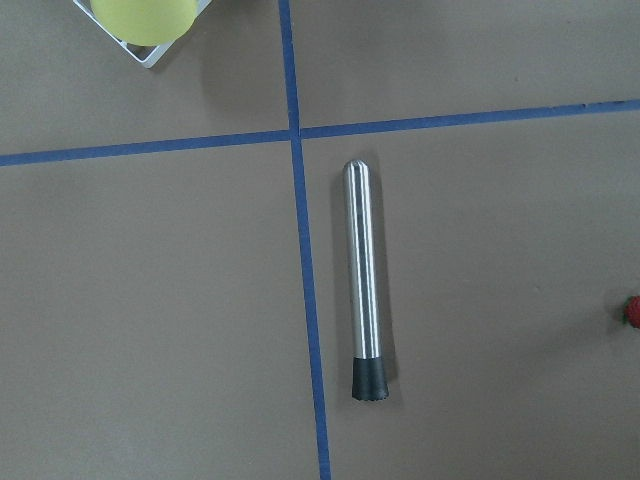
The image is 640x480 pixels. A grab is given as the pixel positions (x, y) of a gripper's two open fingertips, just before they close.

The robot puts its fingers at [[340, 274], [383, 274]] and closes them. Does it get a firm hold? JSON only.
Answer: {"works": true}

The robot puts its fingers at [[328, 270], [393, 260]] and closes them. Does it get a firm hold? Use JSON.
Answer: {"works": true}

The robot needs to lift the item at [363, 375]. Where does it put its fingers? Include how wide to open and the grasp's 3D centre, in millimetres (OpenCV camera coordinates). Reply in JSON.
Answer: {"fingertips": [[335, 278], [387, 276]], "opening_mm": 46, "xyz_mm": [37, 31, 417]}

